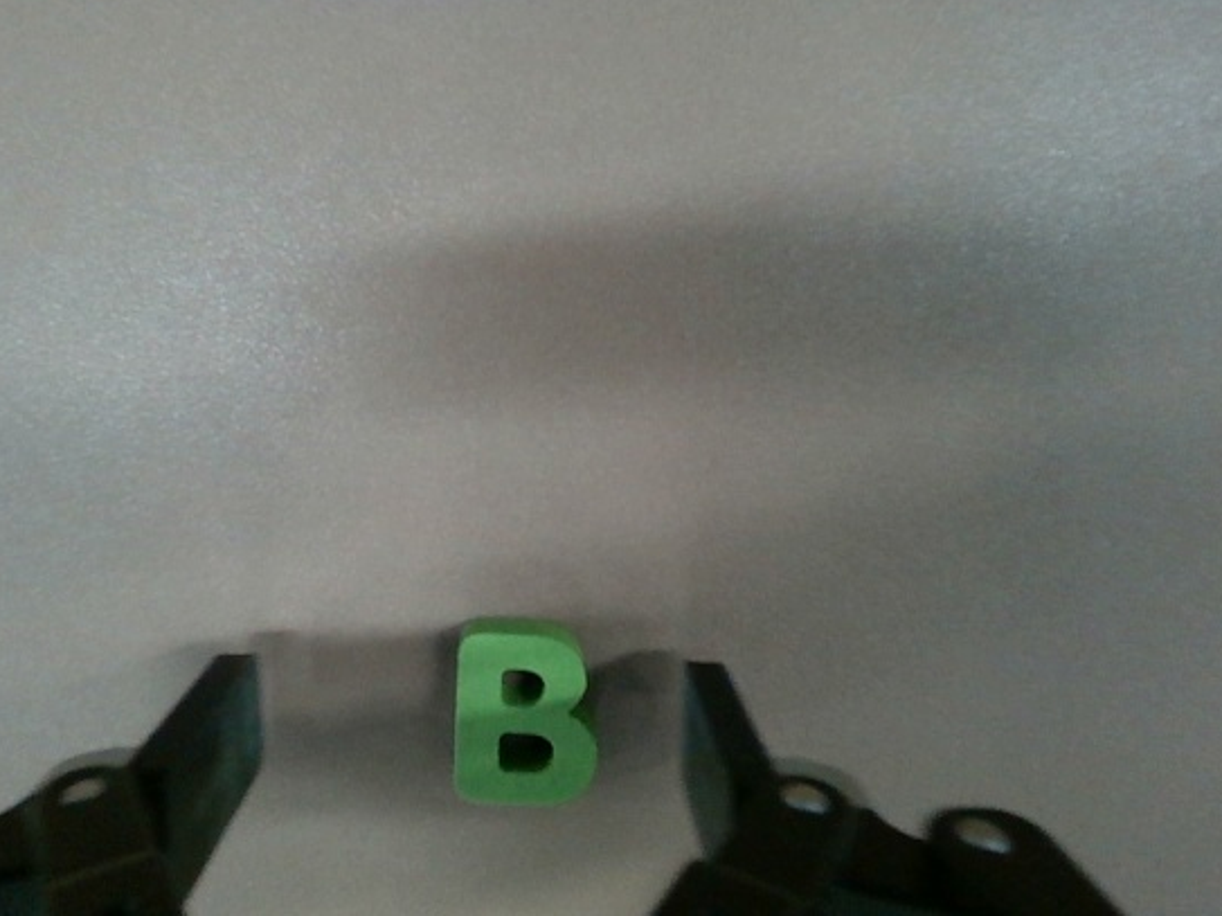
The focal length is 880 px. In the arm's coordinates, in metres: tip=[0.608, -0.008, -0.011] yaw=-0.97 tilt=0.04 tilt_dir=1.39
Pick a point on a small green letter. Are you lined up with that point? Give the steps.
Small green letter: pixel (525, 748)
Where the gripper would land: (470, 715)
Error right in the picture ≈ 0.011 m
Error up in the picture ≈ -0.002 m
Picture right, in the arm's axes = (cos(yaw), sin(yaw)) = (cos(-0.97), sin(-0.97)) = (0.565, -0.825)
Picture up, in the arm's axes = (-sin(yaw), cos(yaw)) = (0.825, 0.565)
Move = error right × picture right + error up × picture up = 0.011 × (0.565, -0.825) + (-0.002) × (0.825, 0.565) = (0.005, -0.010) m
Target = tip + move = (0.608, -0.008) + (0.005, -0.010) = (0.613, -0.018) m
Distance to move = √(0.005² + (-0.010)²) = 0.011 m
Lined up (within 0.02 m)? 0.011 < 0.02, so yes
